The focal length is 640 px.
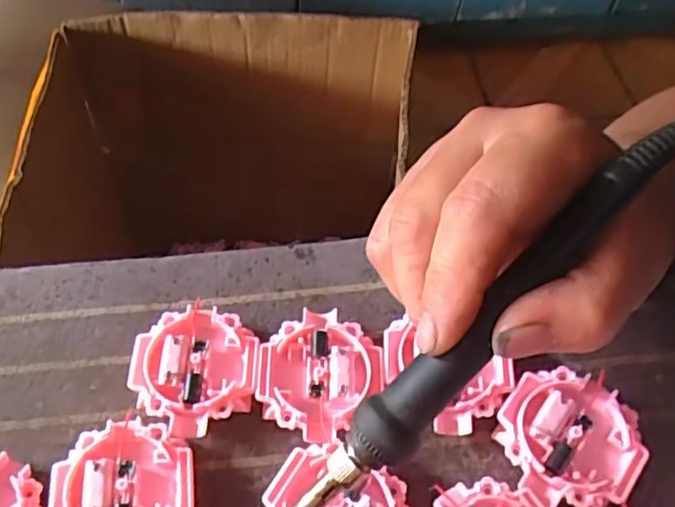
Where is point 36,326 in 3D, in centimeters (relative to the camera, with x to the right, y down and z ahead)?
(-13.7, 3.3, 28.6)

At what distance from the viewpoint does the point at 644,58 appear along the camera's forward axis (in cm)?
149.3

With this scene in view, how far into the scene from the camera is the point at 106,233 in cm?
91.1

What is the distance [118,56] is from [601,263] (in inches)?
25.11

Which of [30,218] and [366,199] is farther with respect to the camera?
[366,199]

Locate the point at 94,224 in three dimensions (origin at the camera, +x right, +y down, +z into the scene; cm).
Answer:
(-34.5, -4.1, 89.2)

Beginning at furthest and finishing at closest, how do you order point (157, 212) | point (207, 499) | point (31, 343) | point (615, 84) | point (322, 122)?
point (615, 84), point (157, 212), point (322, 122), point (31, 343), point (207, 499)

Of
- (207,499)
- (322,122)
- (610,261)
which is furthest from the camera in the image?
(322,122)

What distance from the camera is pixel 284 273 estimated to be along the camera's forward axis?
30.8 cm

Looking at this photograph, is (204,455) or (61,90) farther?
(61,90)

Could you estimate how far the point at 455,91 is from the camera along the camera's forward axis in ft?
4.686

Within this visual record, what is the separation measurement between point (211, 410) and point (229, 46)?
536 mm

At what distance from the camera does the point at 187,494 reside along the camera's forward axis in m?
0.241

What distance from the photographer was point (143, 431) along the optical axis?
0.251 metres

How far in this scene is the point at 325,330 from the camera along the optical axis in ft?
0.922

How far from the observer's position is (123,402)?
0.270 metres

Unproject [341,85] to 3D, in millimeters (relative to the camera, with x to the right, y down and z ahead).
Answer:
(4, -203, 770)

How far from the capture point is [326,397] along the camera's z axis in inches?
10.45

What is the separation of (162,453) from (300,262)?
4.30 inches

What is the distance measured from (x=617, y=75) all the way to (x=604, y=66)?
0.035 metres

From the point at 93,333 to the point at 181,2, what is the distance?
3.700 ft

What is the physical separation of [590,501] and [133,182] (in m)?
0.741

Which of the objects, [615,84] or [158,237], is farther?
[615,84]
